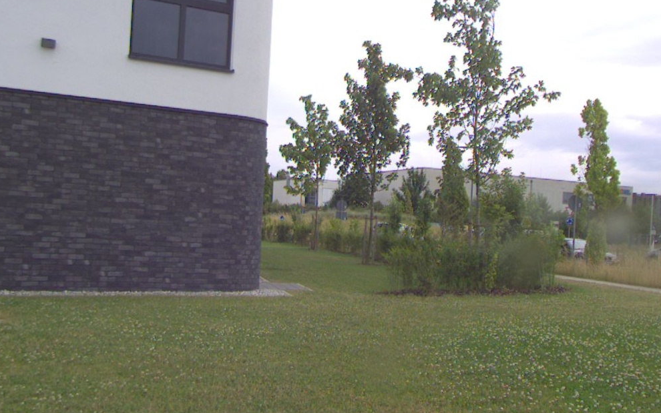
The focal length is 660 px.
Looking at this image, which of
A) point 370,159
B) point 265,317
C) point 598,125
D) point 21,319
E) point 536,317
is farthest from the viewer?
point 598,125

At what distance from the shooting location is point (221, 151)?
11033 mm

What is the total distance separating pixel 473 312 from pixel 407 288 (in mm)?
2714

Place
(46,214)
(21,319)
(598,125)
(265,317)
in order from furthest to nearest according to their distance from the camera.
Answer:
1. (598,125)
2. (46,214)
3. (265,317)
4. (21,319)

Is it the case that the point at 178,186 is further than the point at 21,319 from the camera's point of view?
Yes

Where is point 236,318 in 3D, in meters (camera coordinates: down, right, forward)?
(1.29, -1.12, 7.78)

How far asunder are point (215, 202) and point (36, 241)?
2.85m

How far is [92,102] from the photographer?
1009 centimetres

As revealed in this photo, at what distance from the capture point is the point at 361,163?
65.7 ft

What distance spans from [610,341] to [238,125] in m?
6.65

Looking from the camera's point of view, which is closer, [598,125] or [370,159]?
[370,159]

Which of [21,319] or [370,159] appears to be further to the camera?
[370,159]

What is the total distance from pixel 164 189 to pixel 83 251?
1565 mm

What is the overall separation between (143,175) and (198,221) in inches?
45.1

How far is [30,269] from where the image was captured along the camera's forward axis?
32.0ft

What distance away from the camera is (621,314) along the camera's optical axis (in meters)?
9.26

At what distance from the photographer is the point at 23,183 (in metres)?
9.71

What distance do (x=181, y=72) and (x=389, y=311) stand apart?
16.6 ft

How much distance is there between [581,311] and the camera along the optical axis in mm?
9539

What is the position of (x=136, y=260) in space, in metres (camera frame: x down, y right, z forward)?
(0.83, -3.11, 10.44)

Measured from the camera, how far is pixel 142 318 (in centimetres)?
754

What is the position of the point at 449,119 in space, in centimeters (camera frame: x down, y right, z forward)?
(-172, 243, 1359)

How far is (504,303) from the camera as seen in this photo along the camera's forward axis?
9984 mm
